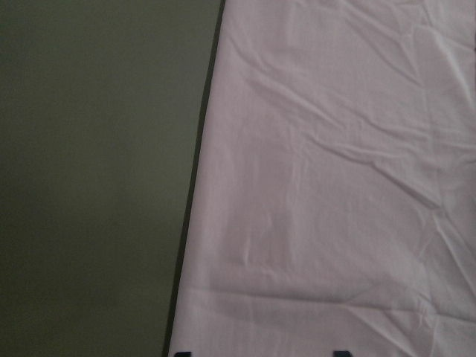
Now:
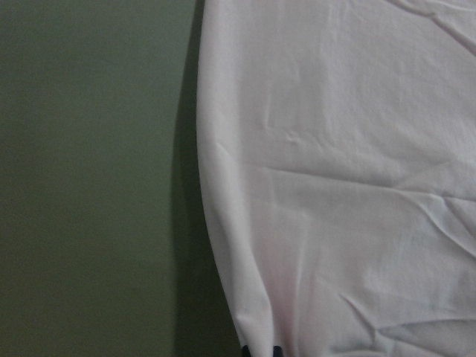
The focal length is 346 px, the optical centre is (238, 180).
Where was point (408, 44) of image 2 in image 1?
[354, 188]
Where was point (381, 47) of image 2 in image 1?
[333, 191]
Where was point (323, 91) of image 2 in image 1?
[290, 231]
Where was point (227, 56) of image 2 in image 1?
[217, 210]
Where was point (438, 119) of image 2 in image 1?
[378, 246]
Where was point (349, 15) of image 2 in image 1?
[309, 168]
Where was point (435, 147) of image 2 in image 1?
[376, 269]
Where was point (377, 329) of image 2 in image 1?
out of view
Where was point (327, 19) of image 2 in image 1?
[292, 174]
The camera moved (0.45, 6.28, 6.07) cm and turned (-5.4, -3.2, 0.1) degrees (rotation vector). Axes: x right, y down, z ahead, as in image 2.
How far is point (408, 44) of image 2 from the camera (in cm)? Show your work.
Match in image 1: (354, 188)
Lens distortion: small
With the camera's turn undone = (354, 188) rotated by (5.4, 3.2, -0.1) degrees = (376, 155)
Disparity in y = 155 − 44 = 111 px
Pixels from centre = 155 − 180 = -25 px
Depth = (focal length × move down − pixels from centre × move ahead) ÷ disparity = (346 × 6.28 − (-25) × 6.07) ÷ 111 = (2172.88 − (-151.75)) ÷ 111 = 2324.63 ÷ 111 = 20.9 cm
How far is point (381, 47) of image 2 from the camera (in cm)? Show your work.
Match in image 1: (333, 191)
Lens distortion: small
With the camera's turn undone = (333, 191) rotated by (5.4, 3.2, -0.1) degrees = (354, 158)
Disparity in y = 158 − 47 = 111 px
Pixels from centre = 158 − 180 = -22 px
Depth = (focal length × move down − pixels from centre × move ahead) ÷ disparity = (346 × 6.28 − (-22) × 6.07) ÷ 111 = (2172.88 − (-133.54)) ÷ 111 = 2306.42 ÷ 111 = 20.8 cm
